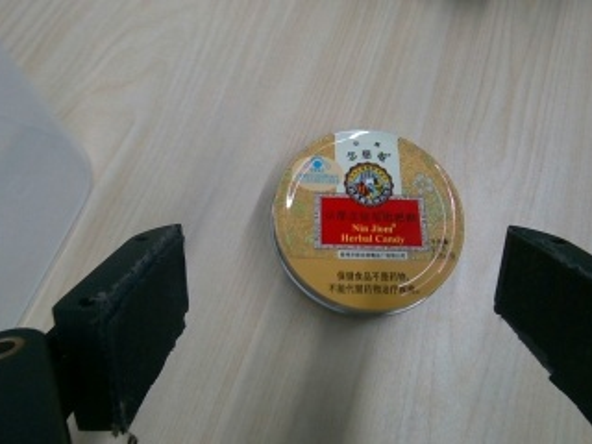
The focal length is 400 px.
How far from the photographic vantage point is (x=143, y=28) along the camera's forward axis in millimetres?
197

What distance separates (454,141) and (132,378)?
16.6 cm

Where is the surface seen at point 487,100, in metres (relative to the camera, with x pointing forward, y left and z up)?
(0.193, -0.094, 0.059)

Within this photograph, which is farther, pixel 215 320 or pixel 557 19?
pixel 557 19

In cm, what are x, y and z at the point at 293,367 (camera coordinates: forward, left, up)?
(14.9, 0.1, -5.4)

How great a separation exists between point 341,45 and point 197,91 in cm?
7.5

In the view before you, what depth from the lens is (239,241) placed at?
164 mm

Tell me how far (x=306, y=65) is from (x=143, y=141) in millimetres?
84

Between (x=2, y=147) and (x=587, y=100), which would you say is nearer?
(x=2, y=147)

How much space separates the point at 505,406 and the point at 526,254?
0.093 m

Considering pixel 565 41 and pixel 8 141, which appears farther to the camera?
pixel 565 41

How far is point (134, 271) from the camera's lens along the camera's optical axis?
2.97 inches

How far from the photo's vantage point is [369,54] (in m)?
0.199

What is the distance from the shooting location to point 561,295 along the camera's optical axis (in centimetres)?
7.6

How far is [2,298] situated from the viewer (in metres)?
0.152

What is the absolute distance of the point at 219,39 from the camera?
19.8 cm

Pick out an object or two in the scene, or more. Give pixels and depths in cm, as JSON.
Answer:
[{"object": "round gold candy tin", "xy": [367, 222], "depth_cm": 14.4}]

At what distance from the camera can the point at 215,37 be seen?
0.198 m
